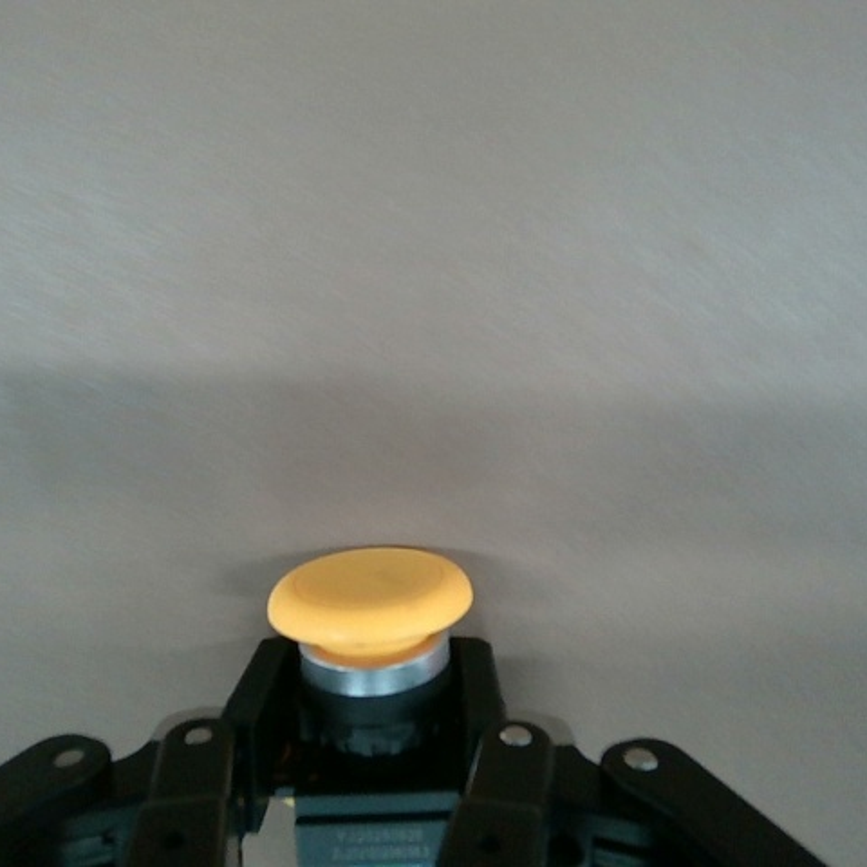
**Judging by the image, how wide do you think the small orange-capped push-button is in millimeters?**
37

